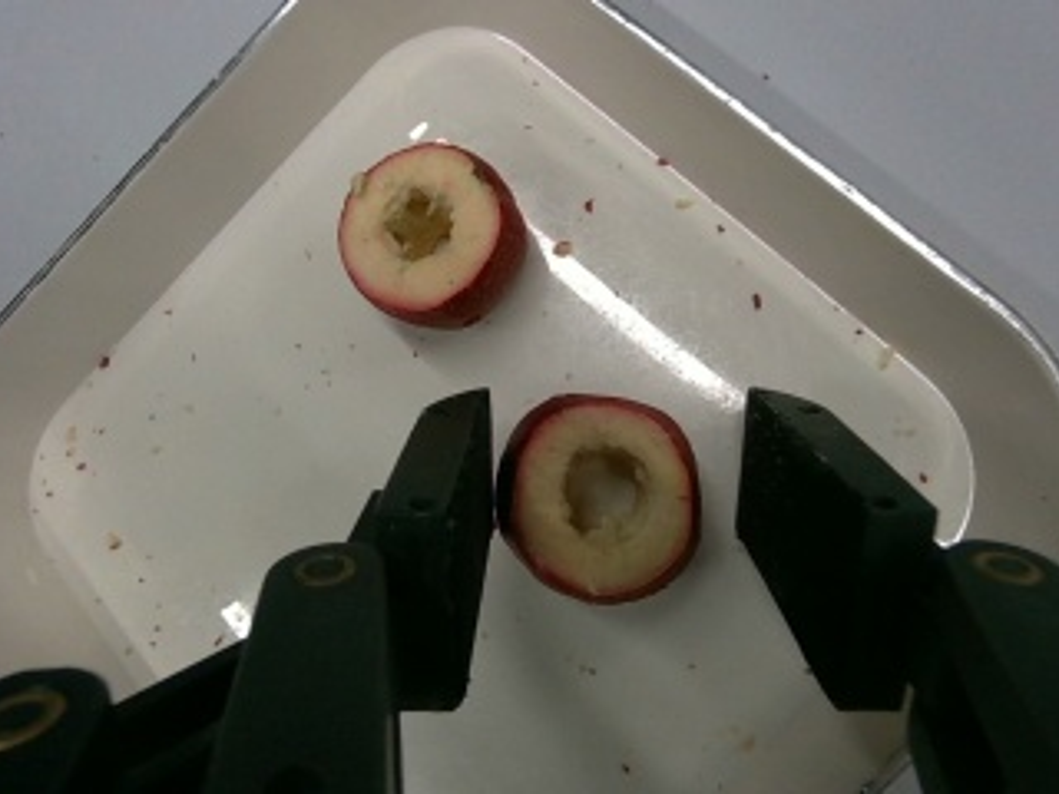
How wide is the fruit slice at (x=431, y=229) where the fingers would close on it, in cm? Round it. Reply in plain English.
A grasp on the fruit slice at (x=431, y=229) requires a jaw opening of about 3 cm.
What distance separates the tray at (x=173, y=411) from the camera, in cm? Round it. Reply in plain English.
Along the camera's viewing axis, the tray at (x=173, y=411) is 14 cm out.
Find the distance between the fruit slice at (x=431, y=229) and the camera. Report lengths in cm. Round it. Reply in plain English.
In camera coordinates, the fruit slice at (x=431, y=229) has a depth of 12 cm.
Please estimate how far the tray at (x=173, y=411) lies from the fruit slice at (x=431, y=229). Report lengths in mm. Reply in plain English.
The straight-line distance between the tray at (x=173, y=411) and the fruit slice at (x=431, y=229) is 64 mm.
